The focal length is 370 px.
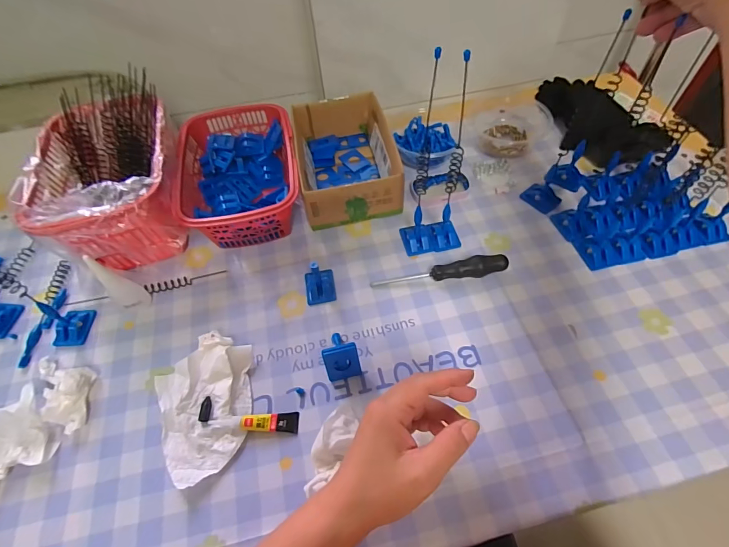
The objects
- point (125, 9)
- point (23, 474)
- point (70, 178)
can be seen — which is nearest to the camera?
point (23, 474)

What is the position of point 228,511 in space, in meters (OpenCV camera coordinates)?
(-0.121, 0.212, 0.329)

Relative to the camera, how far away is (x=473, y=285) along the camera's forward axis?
442mm

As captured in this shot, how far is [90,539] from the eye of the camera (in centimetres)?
32.1

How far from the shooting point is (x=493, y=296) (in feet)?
1.418

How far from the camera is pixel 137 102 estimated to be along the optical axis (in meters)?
0.504

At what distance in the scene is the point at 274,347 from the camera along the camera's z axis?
414 mm

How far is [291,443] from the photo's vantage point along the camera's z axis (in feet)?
1.176

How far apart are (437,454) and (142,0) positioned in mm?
713

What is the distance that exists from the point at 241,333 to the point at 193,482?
0.150m

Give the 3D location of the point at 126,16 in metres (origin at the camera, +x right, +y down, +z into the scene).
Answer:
(-0.356, -0.384, 0.566)

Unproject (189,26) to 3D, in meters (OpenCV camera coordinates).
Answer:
(-0.274, -0.387, 0.594)

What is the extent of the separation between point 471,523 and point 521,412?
110mm

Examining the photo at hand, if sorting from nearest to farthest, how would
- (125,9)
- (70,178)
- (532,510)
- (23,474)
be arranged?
(532,510) → (23,474) → (70,178) → (125,9)

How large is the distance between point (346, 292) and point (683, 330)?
0.362m

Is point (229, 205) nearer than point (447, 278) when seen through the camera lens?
No

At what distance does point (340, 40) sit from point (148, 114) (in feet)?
0.916

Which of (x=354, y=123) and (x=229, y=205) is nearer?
(x=229, y=205)

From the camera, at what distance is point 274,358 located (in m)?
0.408

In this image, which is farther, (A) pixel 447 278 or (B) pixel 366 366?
(A) pixel 447 278

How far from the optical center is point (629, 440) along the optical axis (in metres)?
0.342

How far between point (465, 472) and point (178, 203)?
0.416 m

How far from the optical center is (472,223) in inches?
19.42
